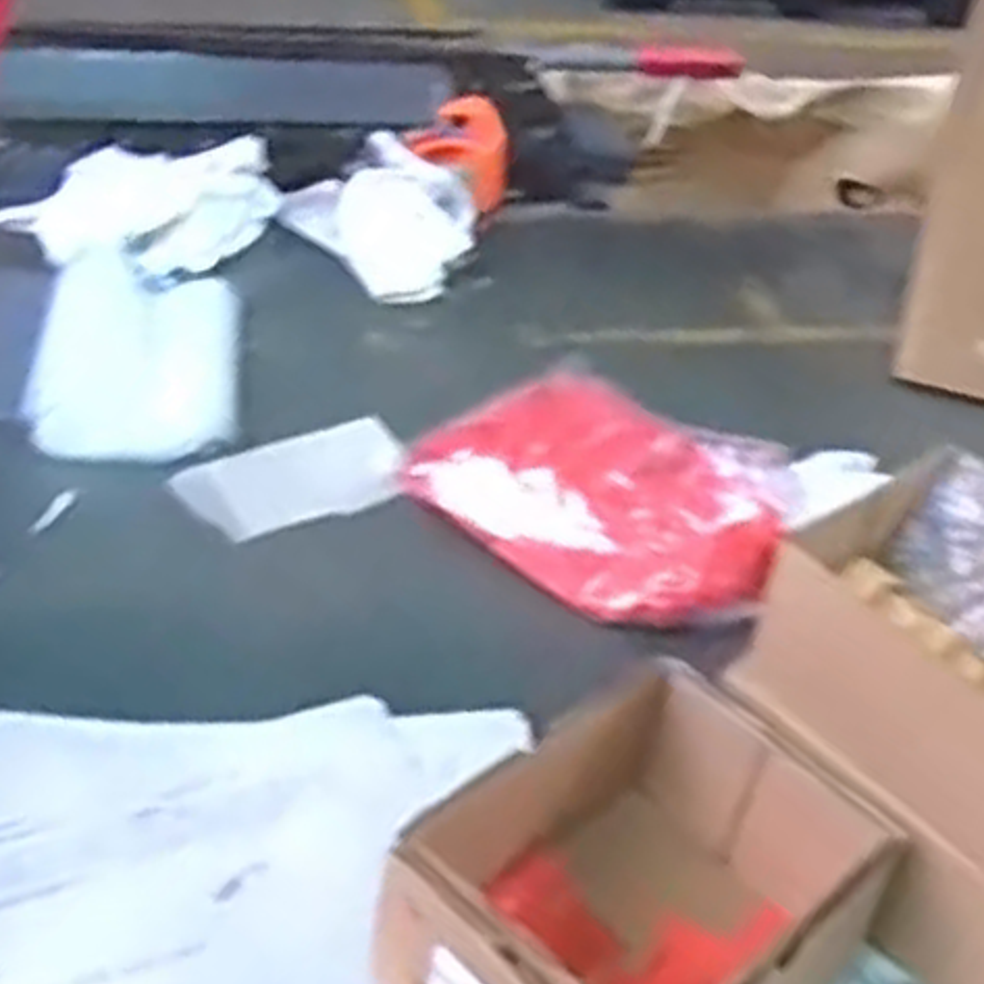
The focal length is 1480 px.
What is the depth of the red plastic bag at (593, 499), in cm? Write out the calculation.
Opposite edges: (408, 449), (761, 599)
Real size ≈ 24.8 cm
Apparent size = √((761 - 408)² + (599 - 449)²) = 384 px
Distance from the camera = focal length × real size / apparent size = 1480 × 24.8 / 384 = 95.6 cm
